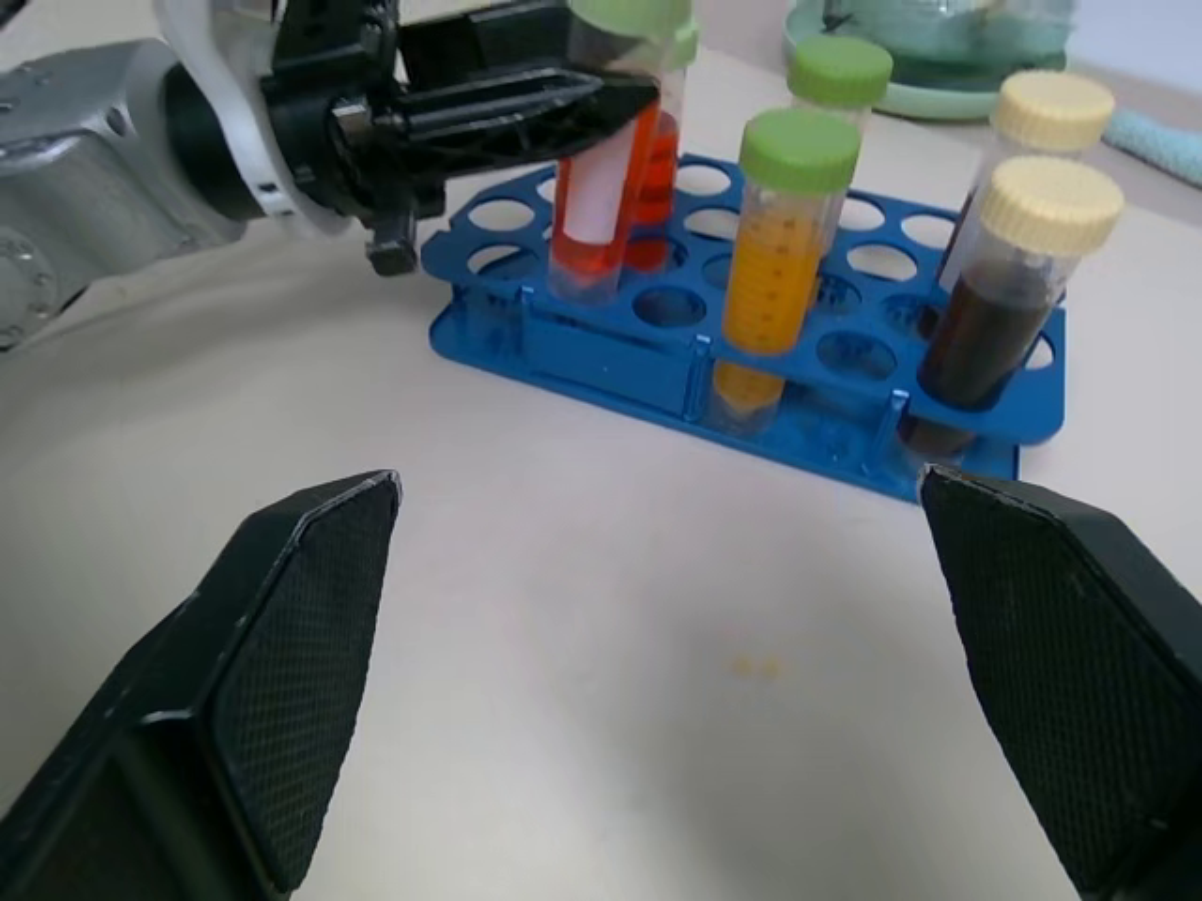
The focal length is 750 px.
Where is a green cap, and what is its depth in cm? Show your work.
Pixel: (799, 151)
Endpoints: (742, 143), (857, 160)
Size in the image = sqrt((857 - 742)^2 + (160 - 143)^2) = 116 px
Physical size: about 3.5 cm
Distance from the camera = focal length * physical size / size in the image = 750 * 3.5 / 116 = 22.6 cm
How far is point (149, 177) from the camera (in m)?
0.227
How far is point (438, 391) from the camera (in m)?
0.319
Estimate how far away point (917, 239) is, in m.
0.351
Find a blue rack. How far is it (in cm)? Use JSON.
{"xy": [635, 355], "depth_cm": 28.9}
